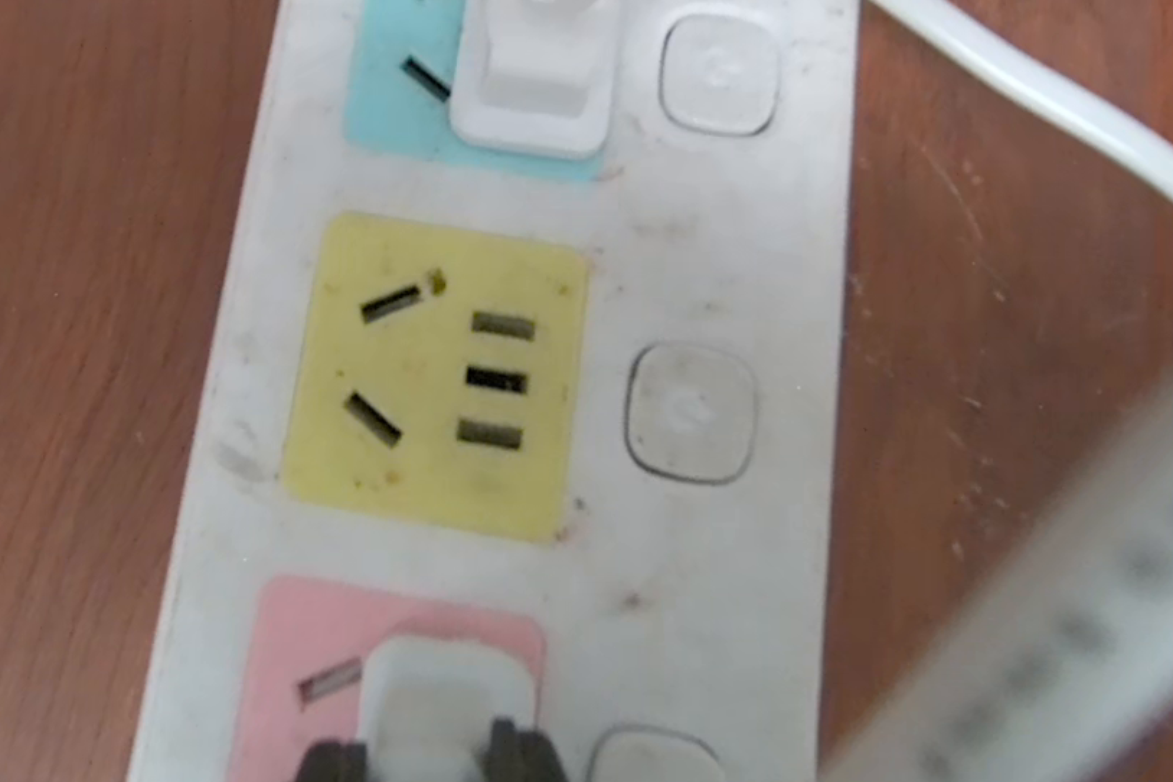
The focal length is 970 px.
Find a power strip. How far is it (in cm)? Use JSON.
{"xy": [513, 438], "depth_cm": 11.8}
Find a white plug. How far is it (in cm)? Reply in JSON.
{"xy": [542, 25], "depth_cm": 11.7}
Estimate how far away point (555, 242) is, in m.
0.12
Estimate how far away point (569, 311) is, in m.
0.12
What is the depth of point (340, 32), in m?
0.13
